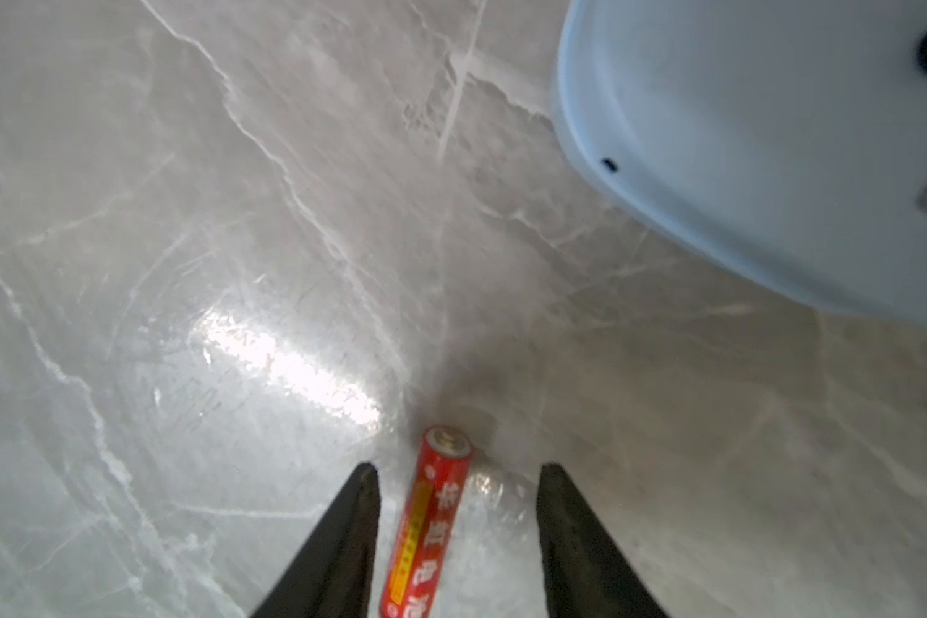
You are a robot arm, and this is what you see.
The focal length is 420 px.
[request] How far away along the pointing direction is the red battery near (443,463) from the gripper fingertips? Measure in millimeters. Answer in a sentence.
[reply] Along the gripper's pointing direction, the red battery near (443,463) lies ahead of the fingertips by 5 mm.
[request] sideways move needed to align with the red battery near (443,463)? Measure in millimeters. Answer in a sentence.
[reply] Measured sideways from the fingers, the position of the red battery near (443,463) is 3 mm to the left.
